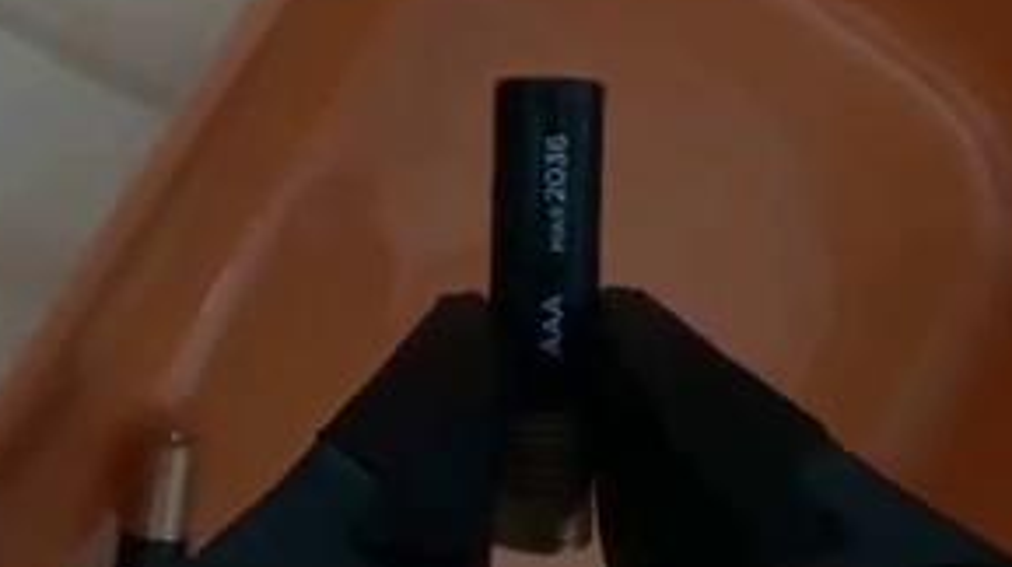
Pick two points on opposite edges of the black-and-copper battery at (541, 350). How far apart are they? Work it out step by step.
Real span: about 4.1 cm
Edge pixels: (536, 551), (550, 79)
Span in the image = sqrt((550 - 536)^2 + (551 - 79)^2) = 472 px
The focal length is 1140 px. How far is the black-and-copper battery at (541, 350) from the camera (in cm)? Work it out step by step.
Distance from the camera = focal length * real span / span in the image = 1140 * 4.1 / 472 = 9.9 cm
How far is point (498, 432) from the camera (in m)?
0.081
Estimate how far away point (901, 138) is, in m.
0.192
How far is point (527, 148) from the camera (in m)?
0.102
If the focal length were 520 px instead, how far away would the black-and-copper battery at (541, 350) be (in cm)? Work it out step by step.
Distance from the camera = focal length * real span / span in the image = 520 * 4.1 / 472 = 4.5 cm
